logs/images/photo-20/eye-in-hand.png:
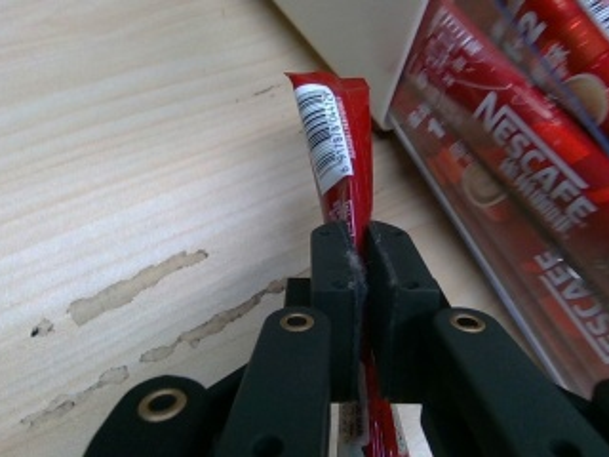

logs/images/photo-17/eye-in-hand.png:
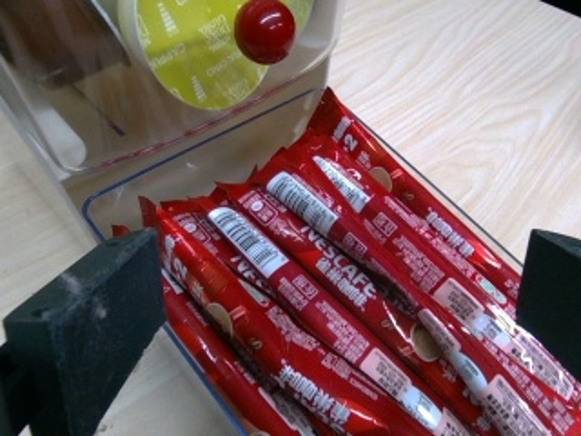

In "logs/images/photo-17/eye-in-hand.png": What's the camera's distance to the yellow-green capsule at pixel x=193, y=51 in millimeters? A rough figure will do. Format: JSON {"value_mm": 120}
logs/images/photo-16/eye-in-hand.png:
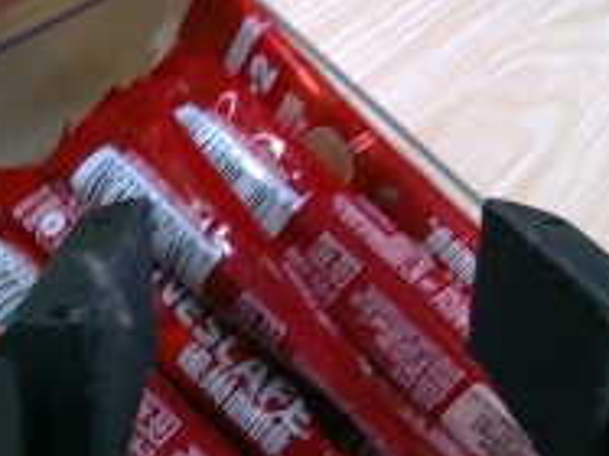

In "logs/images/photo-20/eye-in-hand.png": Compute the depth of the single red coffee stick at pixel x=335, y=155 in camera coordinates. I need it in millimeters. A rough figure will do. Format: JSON {"value_mm": 105}
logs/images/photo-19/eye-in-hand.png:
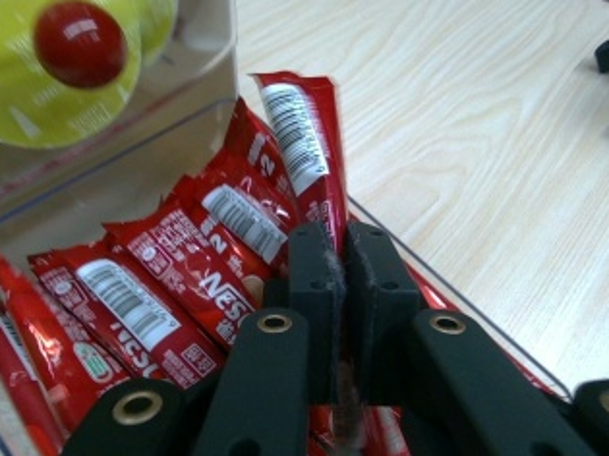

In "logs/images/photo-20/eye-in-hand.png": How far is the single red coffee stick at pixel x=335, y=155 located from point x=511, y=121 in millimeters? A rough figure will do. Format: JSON {"value_mm": 45}
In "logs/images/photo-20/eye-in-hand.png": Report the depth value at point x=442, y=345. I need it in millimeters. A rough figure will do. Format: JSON {"value_mm": 66}
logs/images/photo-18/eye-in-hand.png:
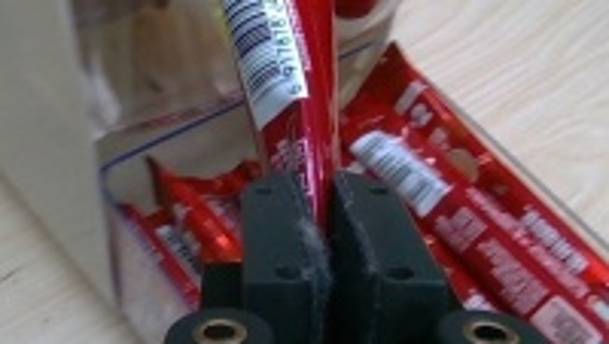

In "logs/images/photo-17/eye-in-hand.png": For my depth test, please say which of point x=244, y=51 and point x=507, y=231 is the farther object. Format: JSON {"value": "point x=507, y=231"}
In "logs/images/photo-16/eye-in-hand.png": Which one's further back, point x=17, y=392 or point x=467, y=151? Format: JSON {"value": "point x=467, y=151"}
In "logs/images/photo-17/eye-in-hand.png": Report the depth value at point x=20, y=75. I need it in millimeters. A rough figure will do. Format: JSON {"value_mm": 95}
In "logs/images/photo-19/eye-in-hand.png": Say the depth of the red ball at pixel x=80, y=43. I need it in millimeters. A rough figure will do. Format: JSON {"value_mm": 81}
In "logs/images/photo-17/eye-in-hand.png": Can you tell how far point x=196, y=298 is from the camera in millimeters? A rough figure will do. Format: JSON {"value_mm": 134}
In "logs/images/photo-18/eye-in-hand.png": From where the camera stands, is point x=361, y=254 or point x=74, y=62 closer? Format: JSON {"value": "point x=361, y=254"}
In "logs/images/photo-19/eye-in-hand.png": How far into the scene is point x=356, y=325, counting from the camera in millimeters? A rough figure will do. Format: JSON {"value_mm": 85}
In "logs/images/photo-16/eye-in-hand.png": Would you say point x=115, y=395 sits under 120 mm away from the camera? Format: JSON {"value": true}
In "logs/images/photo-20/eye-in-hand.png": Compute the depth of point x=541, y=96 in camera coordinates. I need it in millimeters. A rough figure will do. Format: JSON {"value_mm": 100}
